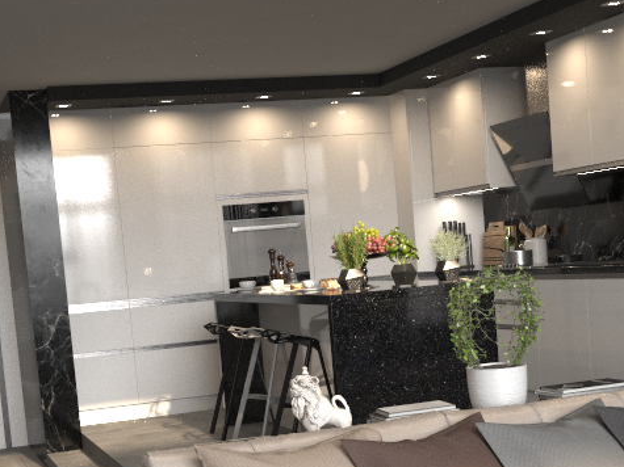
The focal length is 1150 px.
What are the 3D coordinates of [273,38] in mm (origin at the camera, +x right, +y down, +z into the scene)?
(-231, -1140, 6990)

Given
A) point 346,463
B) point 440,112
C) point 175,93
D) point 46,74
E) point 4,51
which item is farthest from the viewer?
point 440,112

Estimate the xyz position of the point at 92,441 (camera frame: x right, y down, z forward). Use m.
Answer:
(-1.47, 1.39, 7.53)

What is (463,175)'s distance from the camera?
28.1 feet

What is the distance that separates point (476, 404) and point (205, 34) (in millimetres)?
3334

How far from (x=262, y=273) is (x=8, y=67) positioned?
2.63 metres

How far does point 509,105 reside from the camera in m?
8.31

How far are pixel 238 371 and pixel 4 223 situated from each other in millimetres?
3067

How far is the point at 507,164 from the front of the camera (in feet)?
27.2

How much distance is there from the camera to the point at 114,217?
27.9 ft

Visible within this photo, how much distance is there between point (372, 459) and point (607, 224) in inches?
186

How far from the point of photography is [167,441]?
23.9 feet

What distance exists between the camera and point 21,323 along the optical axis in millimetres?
8702

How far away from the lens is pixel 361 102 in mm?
9195

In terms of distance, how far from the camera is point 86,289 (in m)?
8.39

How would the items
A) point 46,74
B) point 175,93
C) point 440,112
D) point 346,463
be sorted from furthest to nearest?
1. point 440,112
2. point 175,93
3. point 46,74
4. point 346,463

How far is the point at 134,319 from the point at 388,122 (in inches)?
100

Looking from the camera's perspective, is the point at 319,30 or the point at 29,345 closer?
the point at 319,30

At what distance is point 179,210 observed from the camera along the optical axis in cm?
866

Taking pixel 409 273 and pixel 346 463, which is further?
pixel 409 273

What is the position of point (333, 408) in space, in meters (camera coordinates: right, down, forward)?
(0.07, 0.60, 3.87)

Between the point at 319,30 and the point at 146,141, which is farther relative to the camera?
the point at 146,141

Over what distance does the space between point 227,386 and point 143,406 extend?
1.31 m
